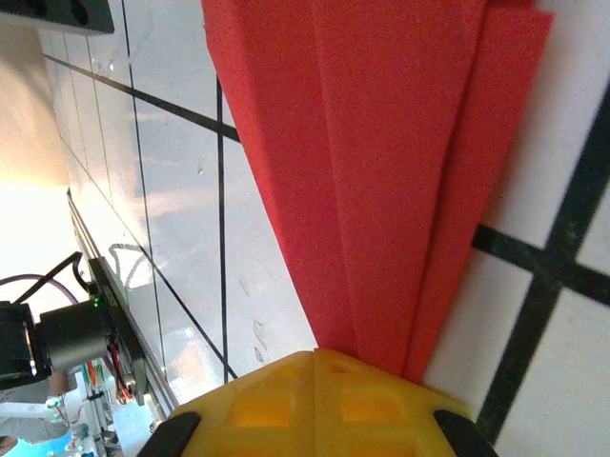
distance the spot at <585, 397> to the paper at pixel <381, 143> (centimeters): 4.8
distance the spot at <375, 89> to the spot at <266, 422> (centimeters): 6.4
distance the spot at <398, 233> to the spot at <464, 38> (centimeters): 3.2
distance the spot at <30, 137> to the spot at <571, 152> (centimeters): 68.6
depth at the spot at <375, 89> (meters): 0.064
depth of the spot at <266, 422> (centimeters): 7.1
